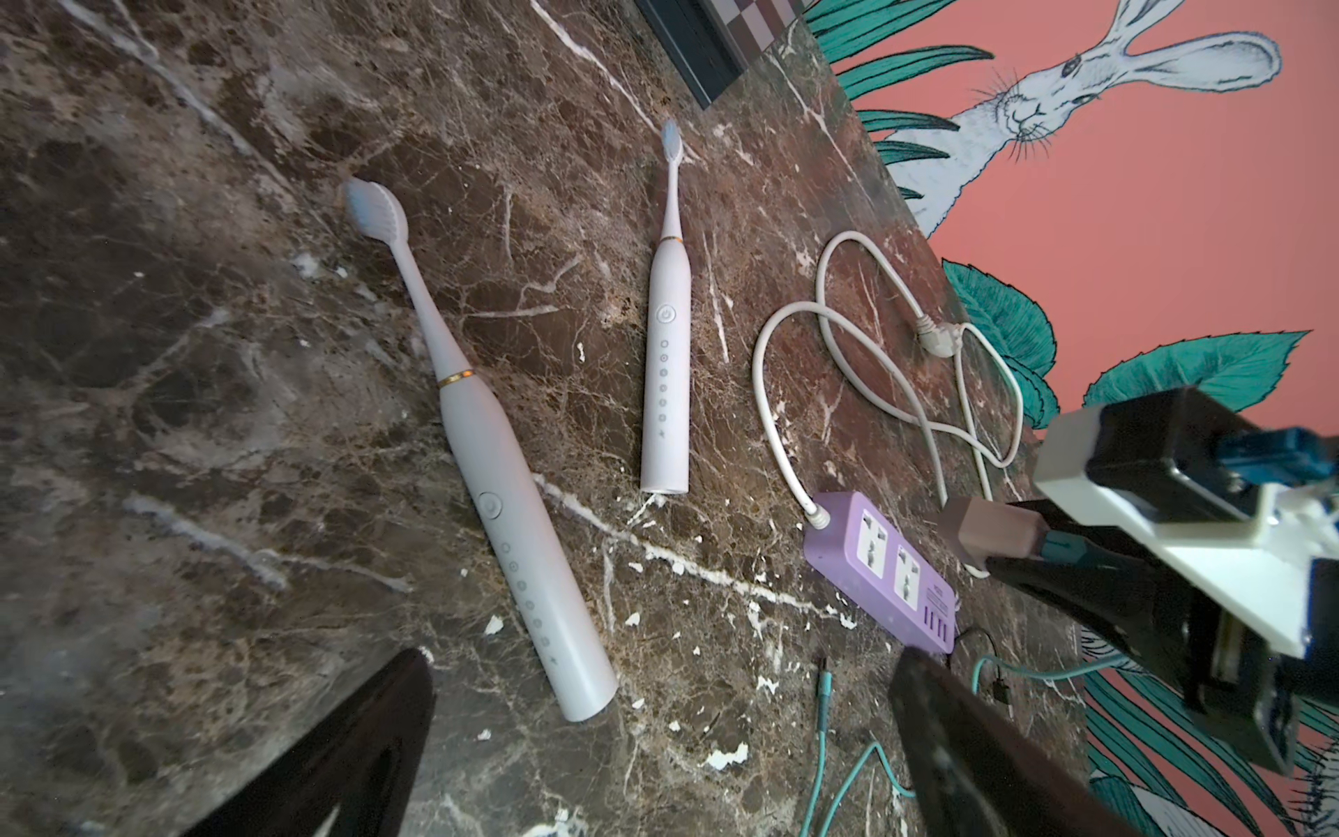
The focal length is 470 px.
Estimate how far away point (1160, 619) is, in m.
0.18
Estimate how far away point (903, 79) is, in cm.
50.6
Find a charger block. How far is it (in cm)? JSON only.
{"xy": [862, 553], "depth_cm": 30.8}
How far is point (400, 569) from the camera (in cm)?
17.2
